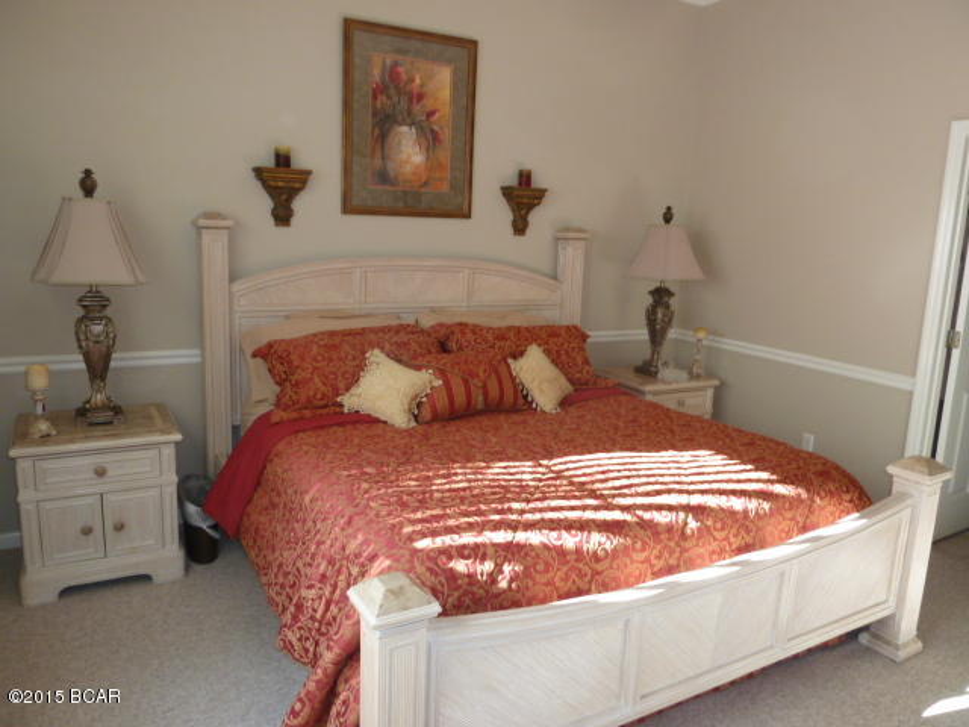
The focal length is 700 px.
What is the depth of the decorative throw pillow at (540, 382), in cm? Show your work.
Opposite edges: (522, 353), (560, 408)
True size: about 31.1 cm
Size in pixels = sqrt((560 - 522)^2 + (408 - 353)^2) = 67 px
Distance from the camera = focal length * true size / size in pixels = 700 * 31.1 / 67 = 324.9 cm
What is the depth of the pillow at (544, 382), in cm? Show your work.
Opposite edges: (520, 355), (559, 410)
True size: about 31.3 cm
Size in pixels = sqrt((559 - 520)^2 + (410 - 355)^2) = 67 px
Distance from the camera = focal length * true size / size in pixels = 700 * 31.3 / 67 = 327.0 cm
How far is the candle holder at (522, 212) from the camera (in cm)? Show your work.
Opposite edges: (521, 186), (521, 237)
True size: about 30.2 cm
Size in pixels = 237 - 186 = 51 px
Distance from the camera = focal length * true size / size in pixels = 700 * 30.2 / 51 = 414.5 cm
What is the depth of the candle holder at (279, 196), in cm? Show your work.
Opposite edges: (282, 167), (282, 227)
True size: about 28.4 cm
Size in pixels = 227 - 167 = 60 px
Distance from the camera = focal length * true size / size in pixels = 700 * 28.4 / 60 = 331.3 cm
